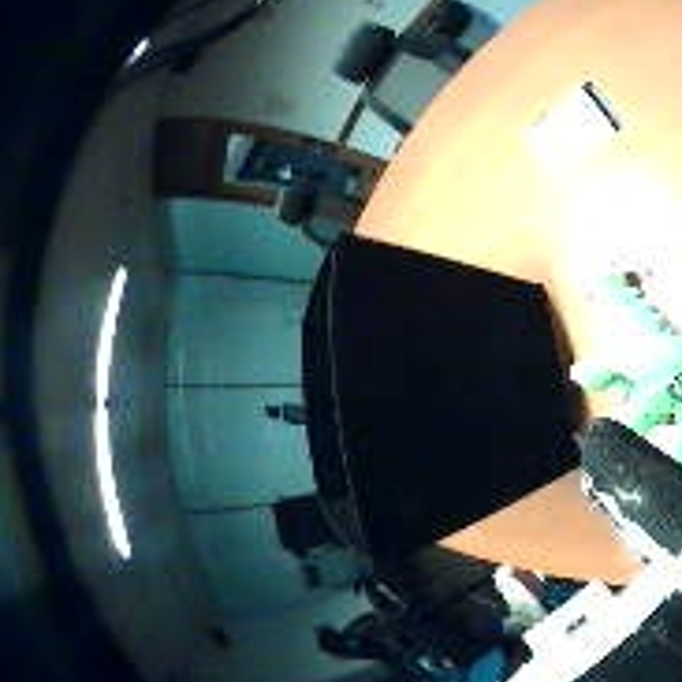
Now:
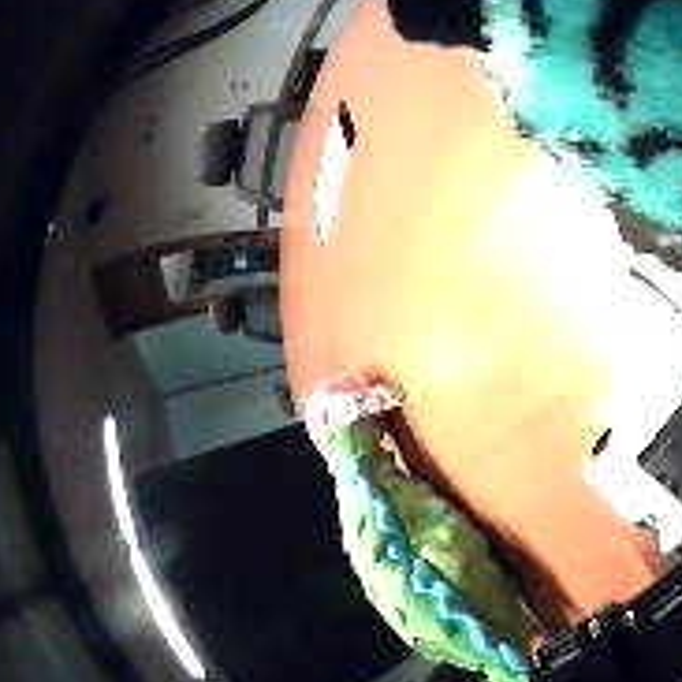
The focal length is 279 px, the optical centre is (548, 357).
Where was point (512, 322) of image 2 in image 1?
out of view
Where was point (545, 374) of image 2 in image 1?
out of view
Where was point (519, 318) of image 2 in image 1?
out of view
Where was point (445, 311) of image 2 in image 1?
out of view
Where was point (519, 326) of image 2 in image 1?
out of view
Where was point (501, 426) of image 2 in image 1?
out of view
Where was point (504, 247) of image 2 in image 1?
out of view
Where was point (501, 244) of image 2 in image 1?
out of view
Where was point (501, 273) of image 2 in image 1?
out of view
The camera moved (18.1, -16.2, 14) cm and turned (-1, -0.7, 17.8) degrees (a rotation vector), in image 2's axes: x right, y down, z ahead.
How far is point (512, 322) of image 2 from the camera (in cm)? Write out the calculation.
Match in image 1: out of view, so can't triangulate
Estimated depth ≈ 10.2 cm
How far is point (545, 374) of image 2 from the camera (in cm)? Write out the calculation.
Match in image 1: out of view, so can't triangulate
Estimated depth ≈ 9.7 cm
